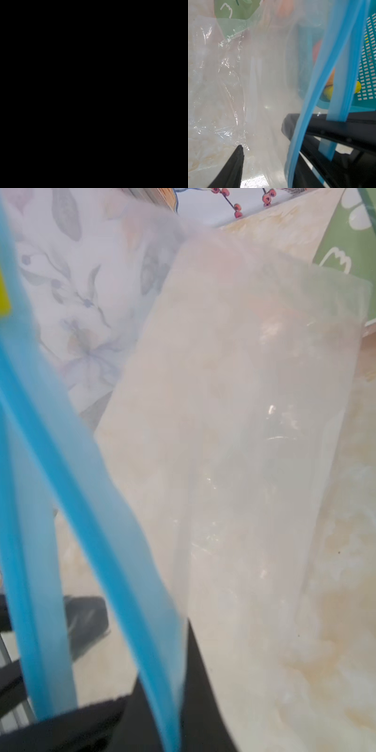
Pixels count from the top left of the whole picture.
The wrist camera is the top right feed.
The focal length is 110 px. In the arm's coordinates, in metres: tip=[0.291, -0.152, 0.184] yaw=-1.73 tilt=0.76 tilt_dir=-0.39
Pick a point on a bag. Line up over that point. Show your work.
Bag: pixel (231, 81)
Spot straight below the gripper: (251, 132)
Error right in the picture ≈ -0.057 m
Error up in the picture ≈ 0.119 m
Picture right, in the arm's axes = (cos(yaw), sin(yaw)) = (cos(-1.73), sin(-1.73)) = (-0.159, -0.987)
Picture up, in the arm's axes = (-sin(yaw), cos(yaw)) = (0.987, -0.159)
Move = error right × picture right + error up × picture up = -0.057 × (-0.159, -0.987) + 0.119 × (0.987, -0.159) = (0.127, 0.037) m
New position = tip + move = (0.291, -0.152) + (0.127, 0.037) = (0.418, -0.115) m
Length of the move = √(0.127² + 0.037²) = 0.132 m
Lined up to begin with (within 0.02 m)? 0.132 ≥ 0.02, so no
